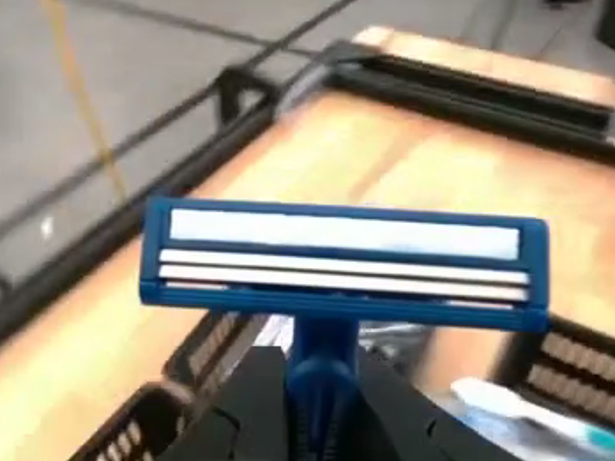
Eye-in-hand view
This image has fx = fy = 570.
am i right that the surface at (400, 75) is further from camera than the blue razor seen at (345, 264)
True or false?
Answer:
True
Please report the distance between the lens and the surface at (53, 108). Measure in metres. Leave out the unit.
Answer:
2.29
Which one is less deep in the scene, the surface at (105, 272) or the surface at (53, 133)?
Answer:
surface at (105, 272)
What's nearer the camera in this picture, the surface at (182, 71) or the surface at (290, 218)?
Answer:
surface at (290, 218)
Estimate the distance from the camera to the surface at (94, 117). Measure in metres. Leave out the unit.
Answer:
2.24
